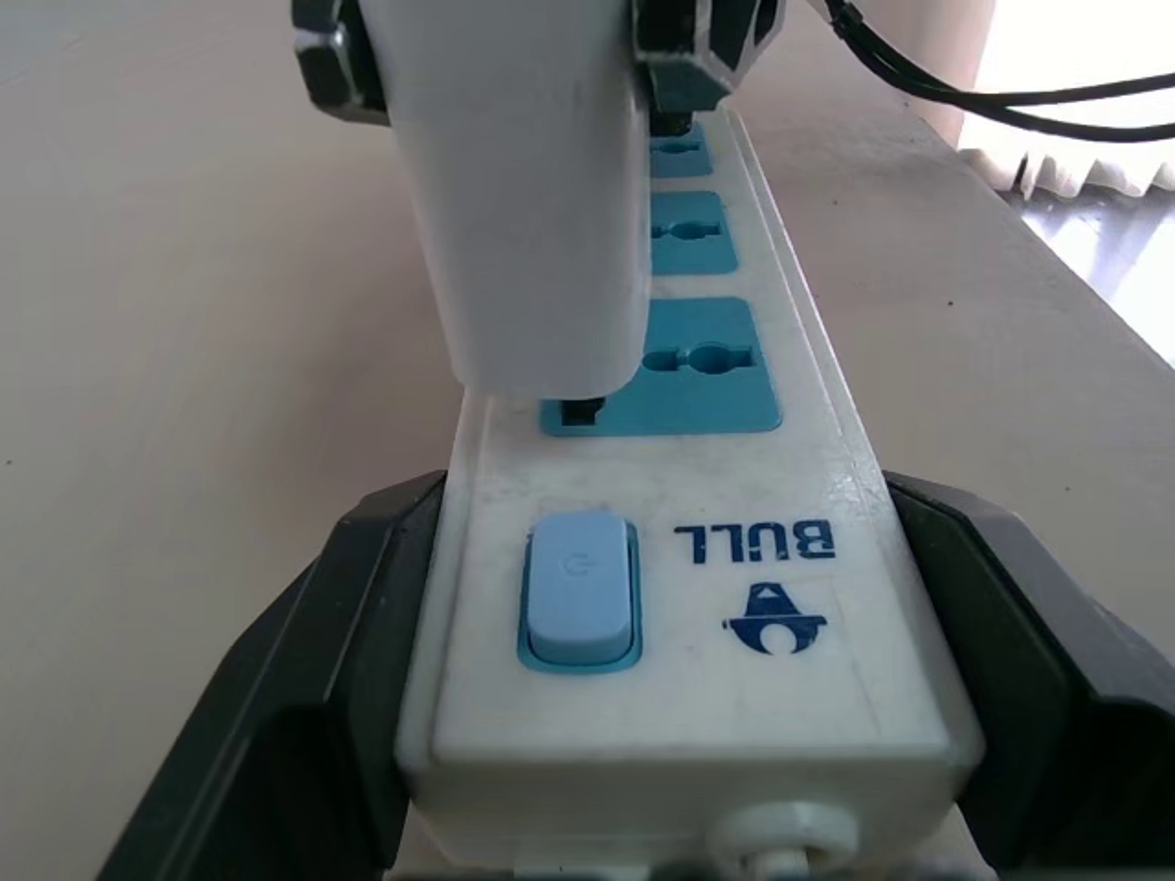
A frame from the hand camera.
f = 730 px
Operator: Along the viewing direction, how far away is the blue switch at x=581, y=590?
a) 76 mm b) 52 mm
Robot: a
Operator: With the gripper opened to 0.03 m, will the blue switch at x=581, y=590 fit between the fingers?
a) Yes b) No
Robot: a
